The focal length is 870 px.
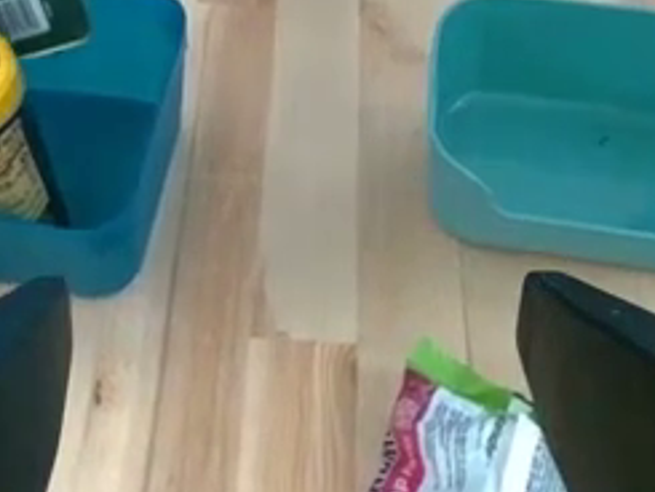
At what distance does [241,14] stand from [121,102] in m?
0.085

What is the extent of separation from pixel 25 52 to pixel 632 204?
271mm

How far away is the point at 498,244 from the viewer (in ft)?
1.248

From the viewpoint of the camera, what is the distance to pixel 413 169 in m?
0.407

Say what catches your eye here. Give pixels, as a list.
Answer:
- blue tray (145, 113)

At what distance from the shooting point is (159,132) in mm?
351

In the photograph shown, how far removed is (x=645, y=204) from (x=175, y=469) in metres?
0.234

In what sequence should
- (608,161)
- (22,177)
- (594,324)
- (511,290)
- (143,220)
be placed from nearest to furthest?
(594,324)
(22,177)
(143,220)
(511,290)
(608,161)

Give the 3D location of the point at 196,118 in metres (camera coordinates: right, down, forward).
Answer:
(-0.065, -0.062, 0.417)

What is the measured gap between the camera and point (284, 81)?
43.2cm

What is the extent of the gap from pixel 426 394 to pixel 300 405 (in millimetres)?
52

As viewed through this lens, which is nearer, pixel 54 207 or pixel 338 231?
pixel 54 207

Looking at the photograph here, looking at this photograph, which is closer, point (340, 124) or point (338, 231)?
point (338, 231)

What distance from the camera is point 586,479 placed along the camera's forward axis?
9.8 cm

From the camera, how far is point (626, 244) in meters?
0.358

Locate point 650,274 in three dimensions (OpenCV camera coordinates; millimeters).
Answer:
(135, 11, 385)

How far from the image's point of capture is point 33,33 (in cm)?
32.1

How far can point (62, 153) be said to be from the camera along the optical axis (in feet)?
1.317
